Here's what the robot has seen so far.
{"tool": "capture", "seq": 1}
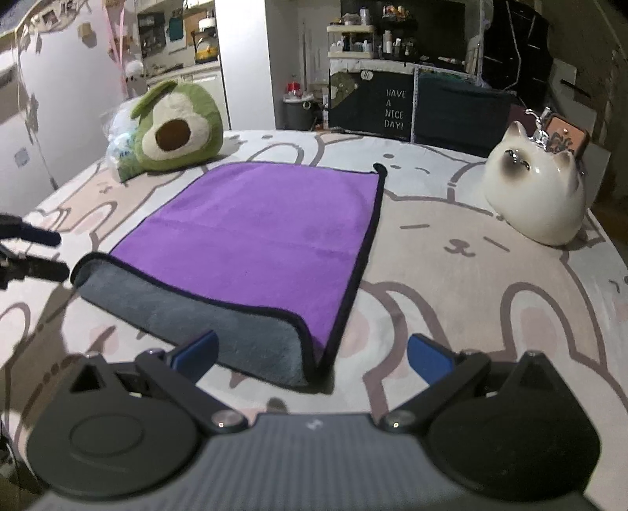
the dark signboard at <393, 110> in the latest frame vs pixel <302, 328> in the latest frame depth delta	1613 mm
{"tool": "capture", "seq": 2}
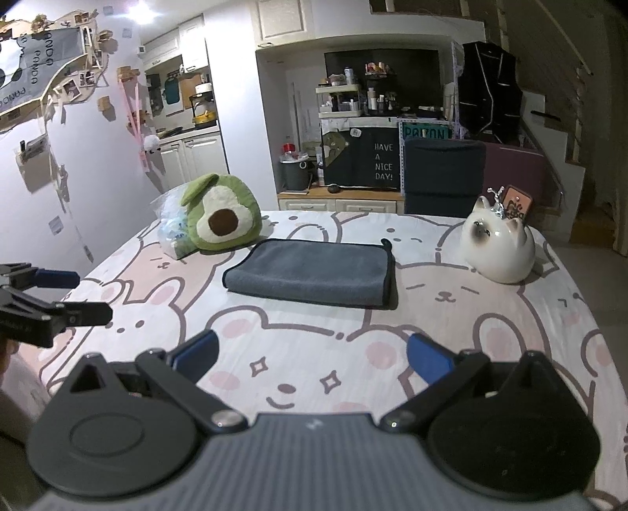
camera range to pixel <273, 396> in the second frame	347 mm
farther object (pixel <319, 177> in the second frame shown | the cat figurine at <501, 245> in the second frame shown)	pixel <319, 177> in the second frame shown
